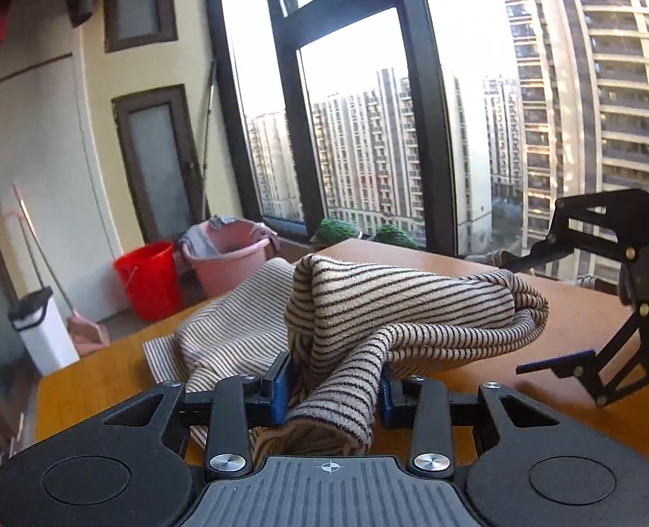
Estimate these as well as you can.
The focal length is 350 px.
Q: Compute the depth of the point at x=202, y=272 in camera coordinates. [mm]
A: 1526 mm.
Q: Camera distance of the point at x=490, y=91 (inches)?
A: 31.8 in.
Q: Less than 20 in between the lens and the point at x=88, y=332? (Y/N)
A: N.
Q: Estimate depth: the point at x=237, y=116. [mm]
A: 1863 mm.
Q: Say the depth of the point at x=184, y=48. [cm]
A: 163.0 cm.
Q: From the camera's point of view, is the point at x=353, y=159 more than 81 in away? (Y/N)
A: N.
